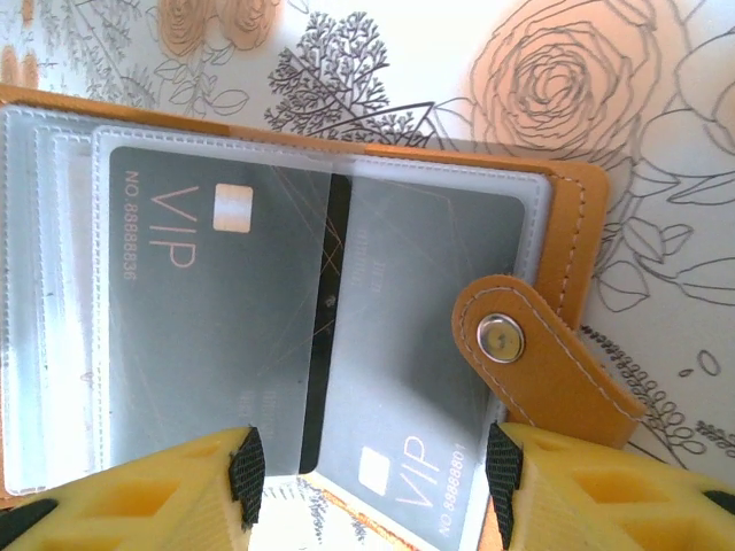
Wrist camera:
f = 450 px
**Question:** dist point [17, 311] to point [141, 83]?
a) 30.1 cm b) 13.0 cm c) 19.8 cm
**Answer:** b

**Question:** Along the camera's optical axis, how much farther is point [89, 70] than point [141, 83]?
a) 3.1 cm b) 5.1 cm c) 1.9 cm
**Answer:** a

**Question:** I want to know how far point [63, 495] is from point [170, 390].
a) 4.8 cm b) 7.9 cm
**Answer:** a

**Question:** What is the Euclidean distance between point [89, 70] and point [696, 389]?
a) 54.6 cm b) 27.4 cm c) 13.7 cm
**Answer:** b

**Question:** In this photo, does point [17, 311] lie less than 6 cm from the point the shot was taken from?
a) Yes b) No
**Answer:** b

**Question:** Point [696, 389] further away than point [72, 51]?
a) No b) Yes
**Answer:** a

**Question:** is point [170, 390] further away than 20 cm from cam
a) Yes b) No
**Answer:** b

